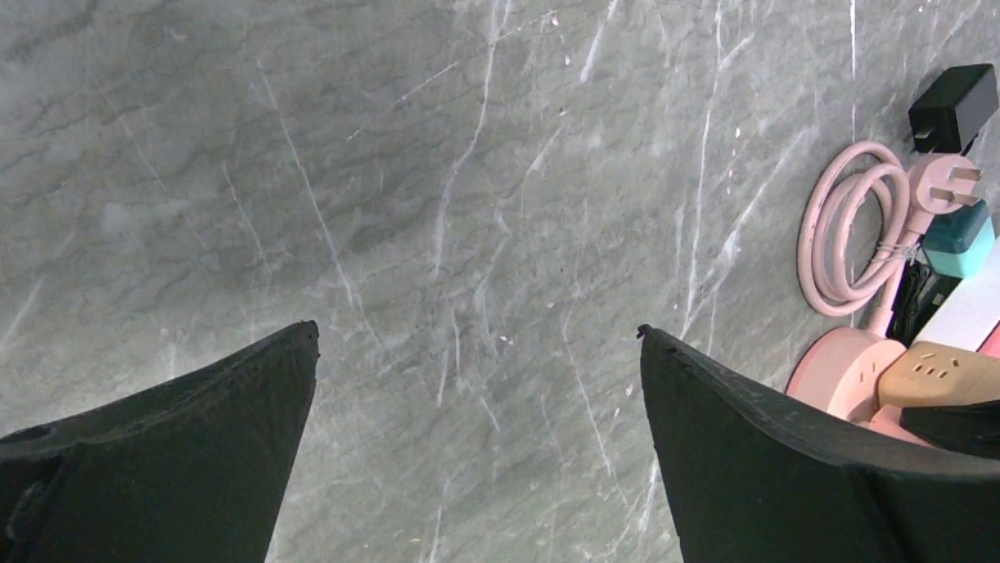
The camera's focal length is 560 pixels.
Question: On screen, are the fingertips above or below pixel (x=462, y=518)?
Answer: above

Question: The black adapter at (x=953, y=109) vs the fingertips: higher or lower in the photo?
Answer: higher

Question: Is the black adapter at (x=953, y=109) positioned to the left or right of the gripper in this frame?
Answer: right

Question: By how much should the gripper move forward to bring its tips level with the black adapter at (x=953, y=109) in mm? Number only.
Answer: 210

